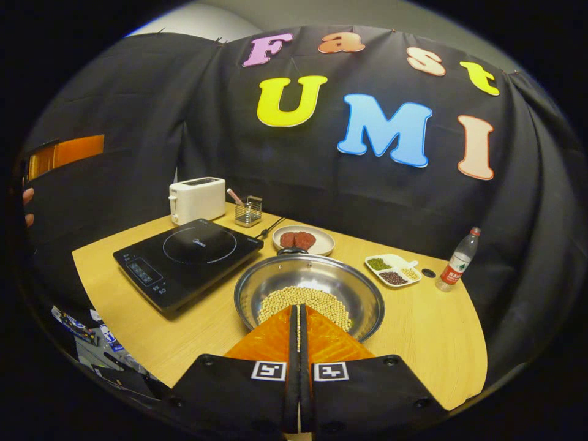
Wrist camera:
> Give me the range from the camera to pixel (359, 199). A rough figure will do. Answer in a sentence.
Pixel (359, 199) sits 30 in from the camera.
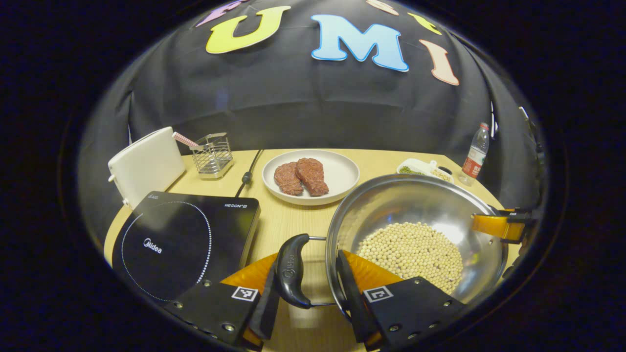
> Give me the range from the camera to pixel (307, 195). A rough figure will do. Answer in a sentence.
Pixel (307, 195) sits 12 in from the camera.
